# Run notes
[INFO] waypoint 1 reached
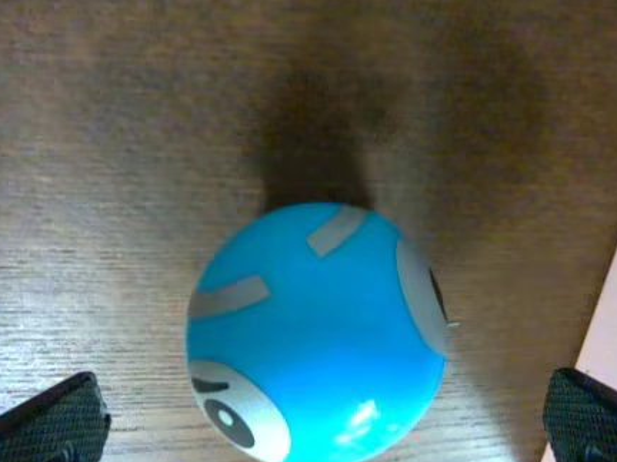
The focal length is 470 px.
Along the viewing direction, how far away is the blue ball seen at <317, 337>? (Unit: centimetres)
8.3
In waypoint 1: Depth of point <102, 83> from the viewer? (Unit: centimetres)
11.5
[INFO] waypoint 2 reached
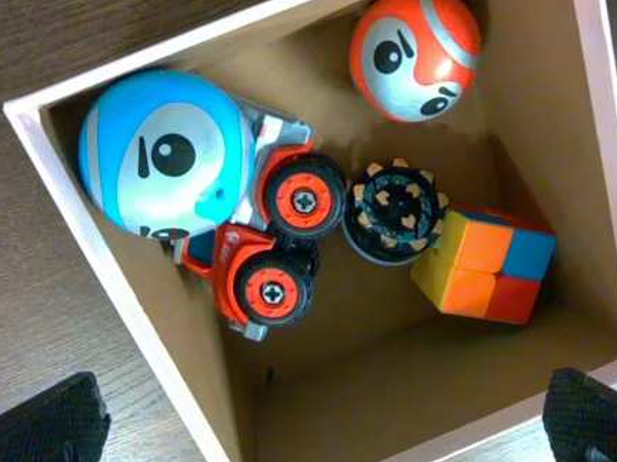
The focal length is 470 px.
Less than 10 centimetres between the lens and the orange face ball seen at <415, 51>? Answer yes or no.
no
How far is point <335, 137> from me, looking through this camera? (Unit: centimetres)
25.1
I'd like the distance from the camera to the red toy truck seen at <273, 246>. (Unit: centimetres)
20.6
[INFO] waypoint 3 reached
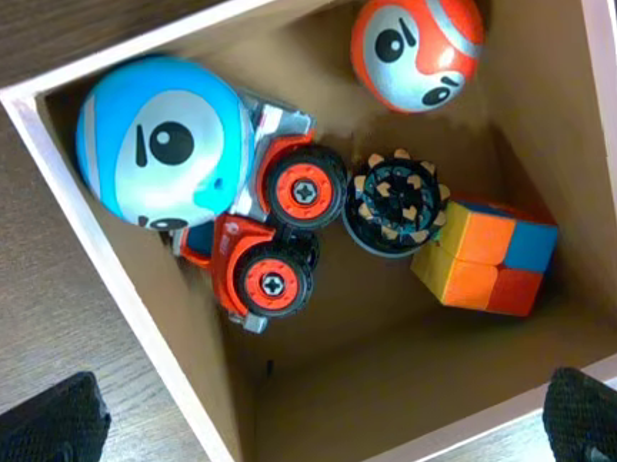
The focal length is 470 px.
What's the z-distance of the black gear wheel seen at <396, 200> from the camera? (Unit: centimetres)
23.2
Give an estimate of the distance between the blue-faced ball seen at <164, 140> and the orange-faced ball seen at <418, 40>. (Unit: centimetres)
11.0
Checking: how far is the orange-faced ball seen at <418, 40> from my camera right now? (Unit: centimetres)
18.6
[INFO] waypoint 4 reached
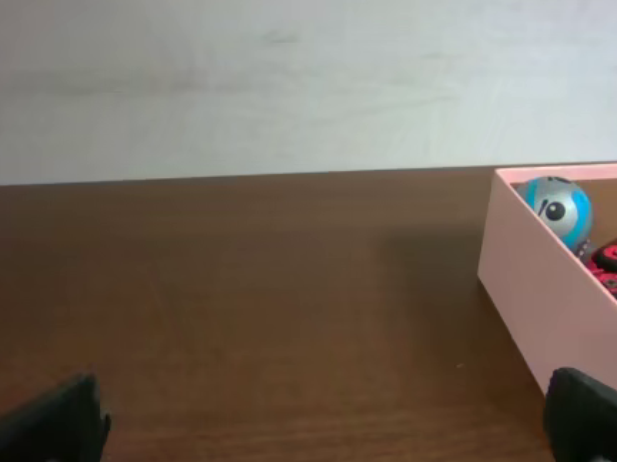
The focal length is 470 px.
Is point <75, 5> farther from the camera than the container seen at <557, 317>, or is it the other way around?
point <75, 5>
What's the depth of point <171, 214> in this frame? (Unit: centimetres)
54.4
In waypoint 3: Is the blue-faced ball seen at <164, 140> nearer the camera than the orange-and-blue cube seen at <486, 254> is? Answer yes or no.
yes
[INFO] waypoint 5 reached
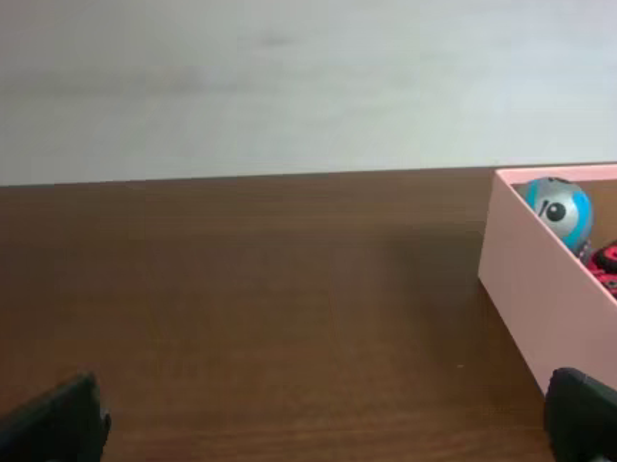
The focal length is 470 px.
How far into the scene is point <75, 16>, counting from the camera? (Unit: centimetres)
54.3
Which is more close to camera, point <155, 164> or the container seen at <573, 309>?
container seen at <573, 309>
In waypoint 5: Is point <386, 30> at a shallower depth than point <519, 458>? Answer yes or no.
no
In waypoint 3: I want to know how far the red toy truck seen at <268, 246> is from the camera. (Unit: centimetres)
20.1
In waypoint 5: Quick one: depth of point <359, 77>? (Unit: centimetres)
56.8
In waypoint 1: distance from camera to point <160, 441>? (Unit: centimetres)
17.0
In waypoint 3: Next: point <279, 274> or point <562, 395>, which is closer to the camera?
point <562, 395>
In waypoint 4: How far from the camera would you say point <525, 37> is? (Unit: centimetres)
53.9
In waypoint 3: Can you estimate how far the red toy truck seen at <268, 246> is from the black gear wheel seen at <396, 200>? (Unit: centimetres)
7.2
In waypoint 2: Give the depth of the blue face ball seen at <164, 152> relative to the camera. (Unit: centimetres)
14.5
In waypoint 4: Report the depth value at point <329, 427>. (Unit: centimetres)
28.4
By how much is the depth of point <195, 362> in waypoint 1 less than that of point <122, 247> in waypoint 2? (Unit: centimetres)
7.9
